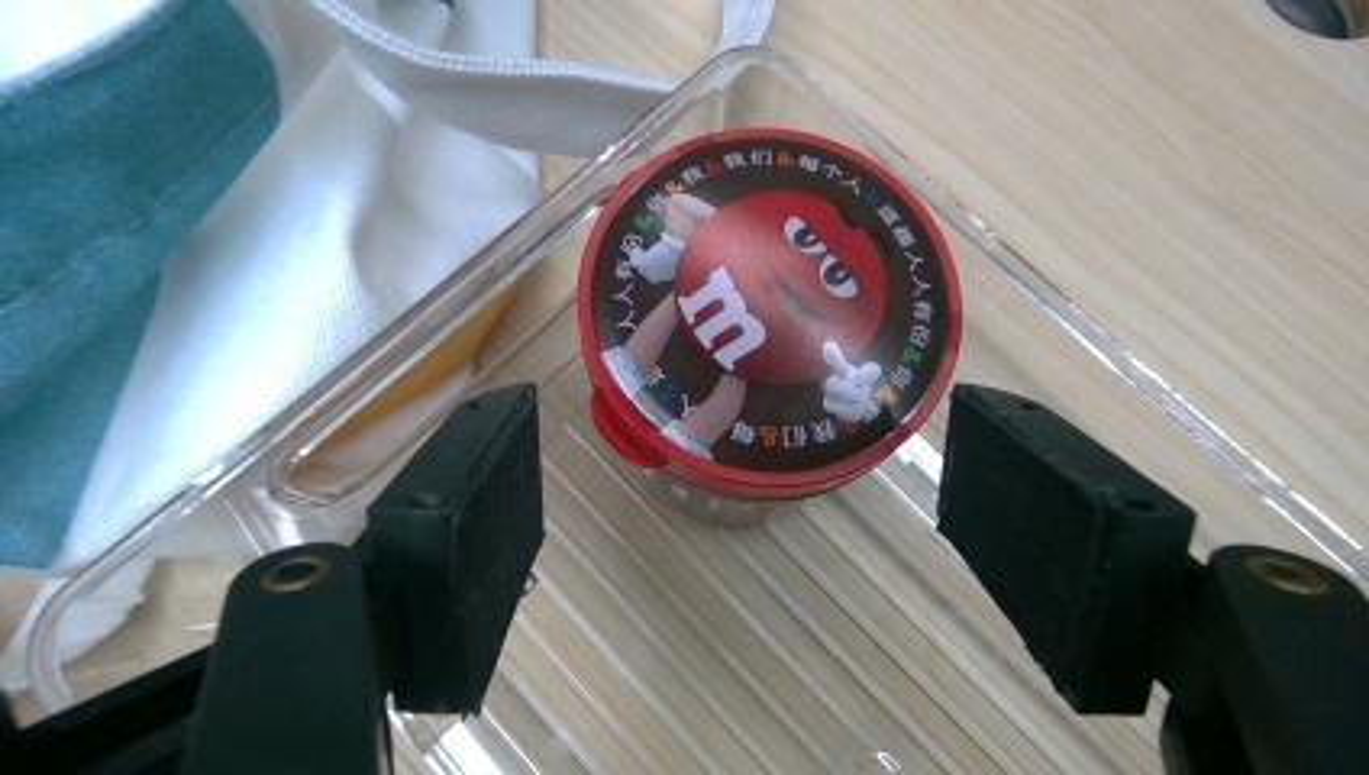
I'd like to know the width of the round red candy tin. Answer in cm. Just the number. Answer: 6.3
Camera-to-round red candy tin range in cm? Just the number. Answer: 11.4
